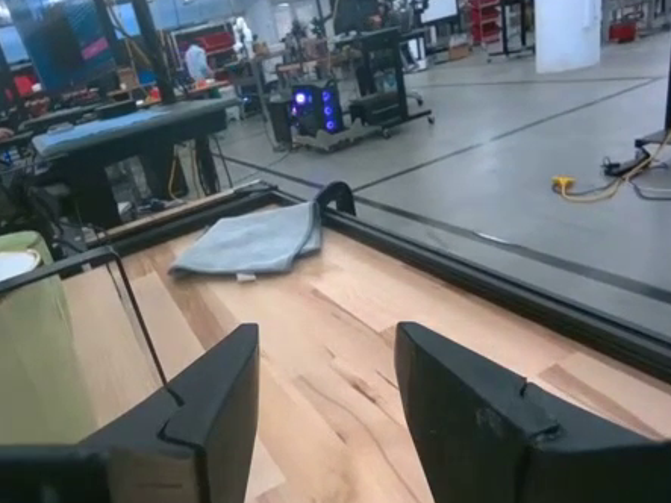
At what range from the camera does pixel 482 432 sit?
0.07 meters

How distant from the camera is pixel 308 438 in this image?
1.057 ft

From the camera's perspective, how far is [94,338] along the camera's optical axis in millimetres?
493

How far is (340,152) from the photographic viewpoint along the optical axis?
4613 mm

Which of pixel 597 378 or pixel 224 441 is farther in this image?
pixel 597 378

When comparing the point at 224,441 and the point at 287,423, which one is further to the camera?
the point at 287,423

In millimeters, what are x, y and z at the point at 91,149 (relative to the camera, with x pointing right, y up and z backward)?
(-522, 219, -998)

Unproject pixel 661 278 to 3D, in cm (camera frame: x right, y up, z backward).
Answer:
(119.2, -9.8, -194.7)

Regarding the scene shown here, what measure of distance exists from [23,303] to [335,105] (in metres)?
4.63

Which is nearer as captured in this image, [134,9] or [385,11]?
[134,9]

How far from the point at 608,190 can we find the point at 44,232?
281.5 cm

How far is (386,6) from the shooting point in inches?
177.20

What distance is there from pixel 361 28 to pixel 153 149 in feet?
13.06

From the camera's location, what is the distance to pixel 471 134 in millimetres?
4250

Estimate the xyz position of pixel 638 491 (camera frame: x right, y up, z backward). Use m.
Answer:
(0.026, -0.021, -0.045)

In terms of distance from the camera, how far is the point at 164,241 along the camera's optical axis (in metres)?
0.74

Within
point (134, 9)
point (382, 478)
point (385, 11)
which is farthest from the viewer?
point (385, 11)

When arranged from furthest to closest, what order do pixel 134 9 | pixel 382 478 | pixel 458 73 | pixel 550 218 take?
1. pixel 458 73
2. pixel 550 218
3. pixel 134 9
4. pixel 382 478

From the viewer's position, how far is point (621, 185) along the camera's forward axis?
9.166 ft

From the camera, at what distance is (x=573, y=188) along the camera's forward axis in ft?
9.43

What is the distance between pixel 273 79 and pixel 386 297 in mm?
4948

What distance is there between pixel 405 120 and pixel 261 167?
1.50 m

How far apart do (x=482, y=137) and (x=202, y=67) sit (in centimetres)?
261.7
